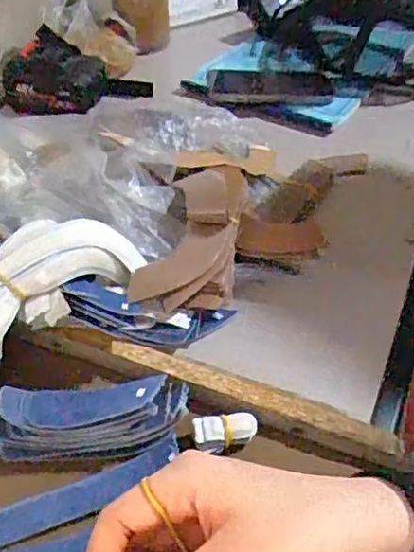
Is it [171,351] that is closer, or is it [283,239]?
[171,351]

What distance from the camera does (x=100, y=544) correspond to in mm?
248

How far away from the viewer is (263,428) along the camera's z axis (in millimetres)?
419

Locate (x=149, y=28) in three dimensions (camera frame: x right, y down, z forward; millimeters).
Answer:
(-85, -356, 881)

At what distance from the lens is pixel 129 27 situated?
85.7 centimetres

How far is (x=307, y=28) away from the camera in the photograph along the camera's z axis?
2.988 ft

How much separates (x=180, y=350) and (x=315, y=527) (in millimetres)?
222

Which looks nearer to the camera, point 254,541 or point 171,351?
point 254,541

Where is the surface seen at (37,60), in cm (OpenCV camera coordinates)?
(-20.2, -25.5, 70.7)

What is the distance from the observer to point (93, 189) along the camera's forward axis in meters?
0.494

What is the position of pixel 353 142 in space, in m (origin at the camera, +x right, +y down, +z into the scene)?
(0.162, -0.147, 0.692)

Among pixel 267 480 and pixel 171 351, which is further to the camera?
pixel 171 351

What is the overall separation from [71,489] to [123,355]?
0.110 m

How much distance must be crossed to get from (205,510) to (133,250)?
0.880 ft

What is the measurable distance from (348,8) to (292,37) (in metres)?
0.082

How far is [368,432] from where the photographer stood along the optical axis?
407mm

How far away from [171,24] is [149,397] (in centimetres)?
72.6

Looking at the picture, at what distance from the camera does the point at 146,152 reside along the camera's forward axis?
51.6 cm

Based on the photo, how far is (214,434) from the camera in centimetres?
40.3

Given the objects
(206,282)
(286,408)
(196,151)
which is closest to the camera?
(286,408)

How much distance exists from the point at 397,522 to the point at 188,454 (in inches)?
3.72

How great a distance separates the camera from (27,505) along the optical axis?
0.370m

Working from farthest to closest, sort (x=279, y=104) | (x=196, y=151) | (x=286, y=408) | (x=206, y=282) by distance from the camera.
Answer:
(x=279, y=104), (x=196, y=151), (x=206, y=282), (x=286, y=408)
